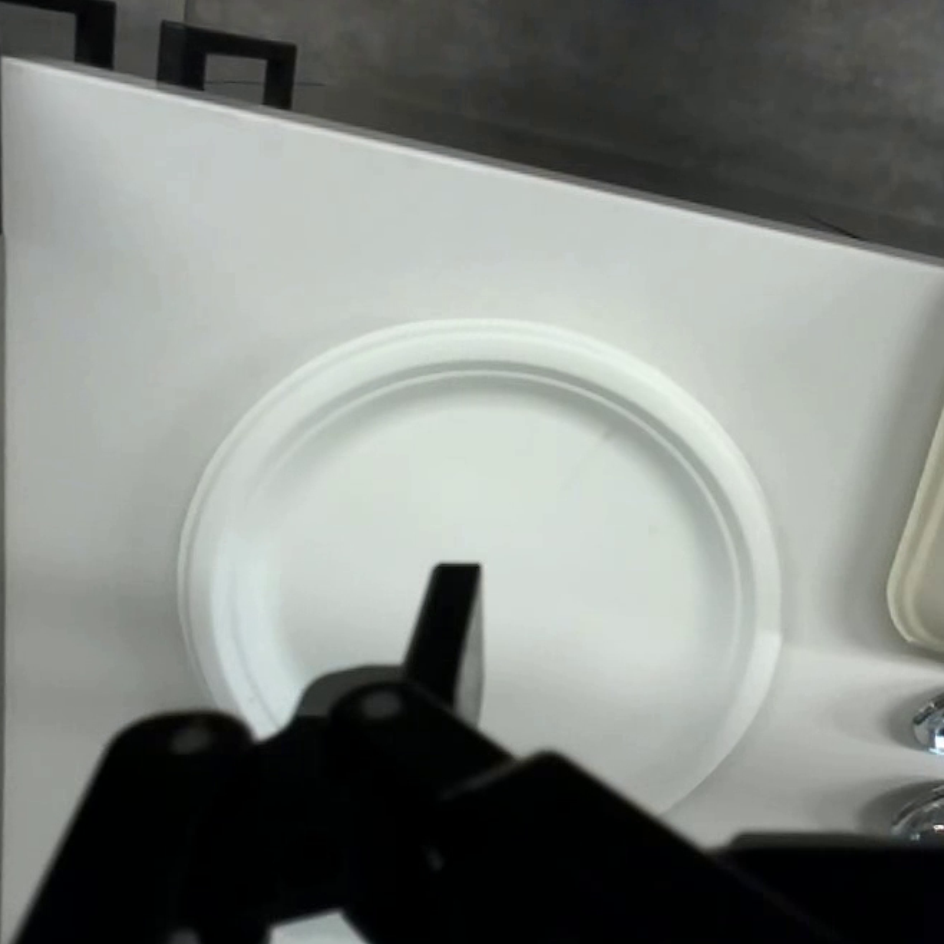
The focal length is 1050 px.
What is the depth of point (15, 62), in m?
0.336
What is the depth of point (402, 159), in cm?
34.5
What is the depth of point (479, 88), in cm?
106.3
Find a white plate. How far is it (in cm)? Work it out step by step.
Pixel: (471, 442)
Opposite edges: (198, 489), (780, 603)
Span in the image = √((780 − 198)² + (603 − 489)²) = 593 px
Actual span ≈ 21.8 cm
Distance from the camera = focal length × actual span ÷ span in the image = 1050 × 21.8 ÷ 593 = 38.6 cm
